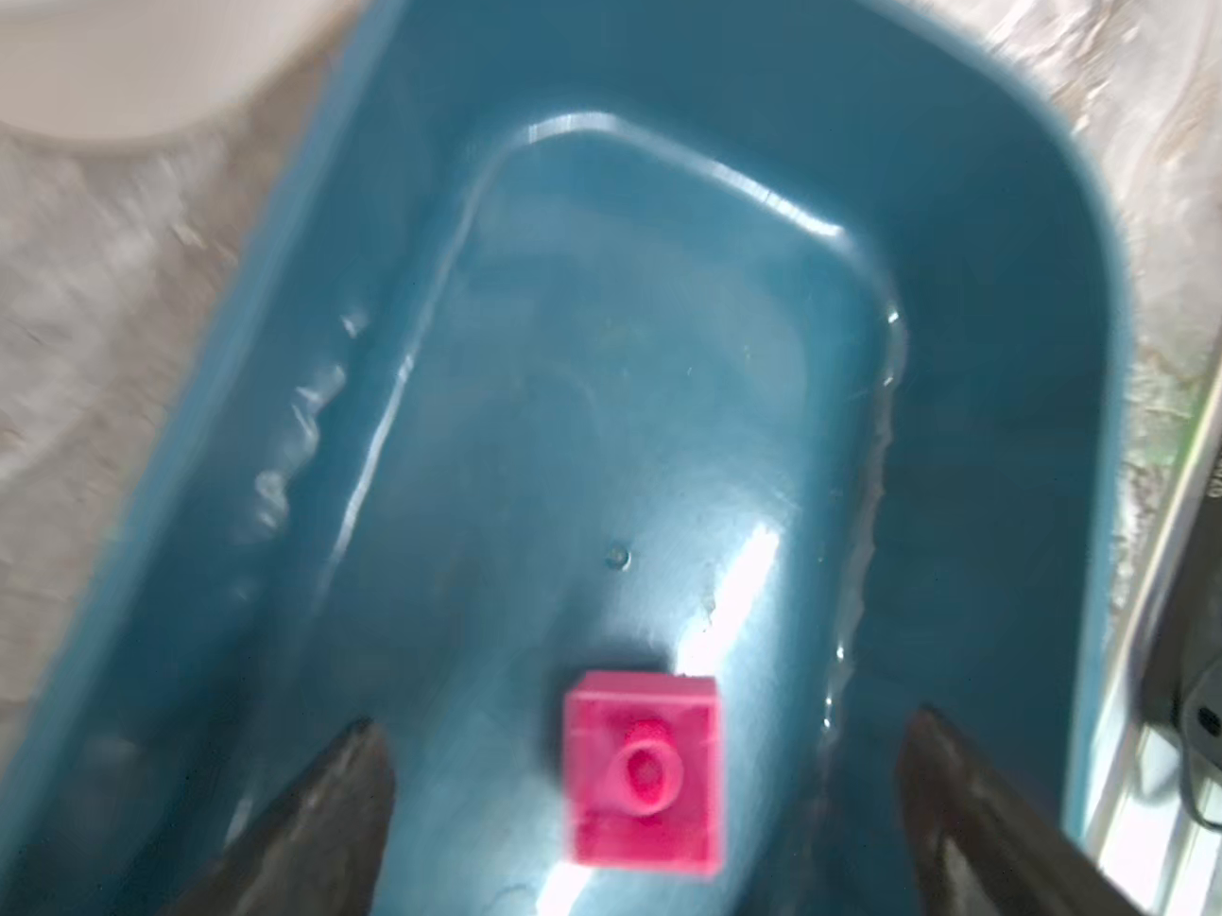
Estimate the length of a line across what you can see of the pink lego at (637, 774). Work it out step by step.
Real size: about 3.3 cm
Endpoints: (564, 774), (722, 774)
Size in pixels = 722 - 564 = 158 px
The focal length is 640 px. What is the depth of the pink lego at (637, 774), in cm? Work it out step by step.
Distance from the camera = focal length * real size / size in pixels = 640 * 3.3 / 158 = 13.4 cm
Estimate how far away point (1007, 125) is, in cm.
14.6
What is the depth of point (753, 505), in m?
0.176
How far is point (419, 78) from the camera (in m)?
0.123
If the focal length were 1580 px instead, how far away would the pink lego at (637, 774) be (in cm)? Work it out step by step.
Distance from the camera = focal length * real size / size in pixels = 1580 * 3.3 / 158 = 33.0 cm
